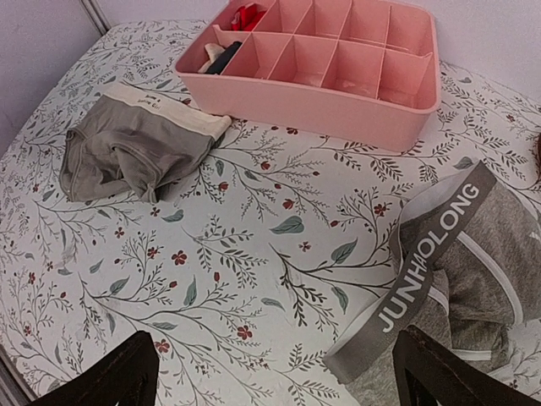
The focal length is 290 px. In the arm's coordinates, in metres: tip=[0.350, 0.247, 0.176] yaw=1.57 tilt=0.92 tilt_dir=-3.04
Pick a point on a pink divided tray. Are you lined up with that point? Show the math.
Pink divided tray: pixel (347, 69)
Going straight down, the gripper lands at: (300, 339)
Error right in the image ≈ 0.084 m
Error up in the image ≈ 0.305 m
Image right, in the arm's axes = (cos(yaw), sin(yaw)) = (cos(1.57), sin(1.57)) = (0.001, 1.000)
Image up, in the arm's axes = (-sin(yaw), cos(yaw)) = (-1.000, 0.001)
Move = error right * image right + error up * image up = 0.084 * (0.001, 1.000) + 0.305 * (-1.000, 0.001) = (-0.305, 0.084) m
New position = tip + move = (0.350, 0.247) + (-0.305, 0.084) = (0.045, 0.331) m
Distance to move = sqrt((-0.305)^2 + 0.084^2) = 0.316 m
Lined up (within 0.02 m)? 0.316 >= 0.02, so no
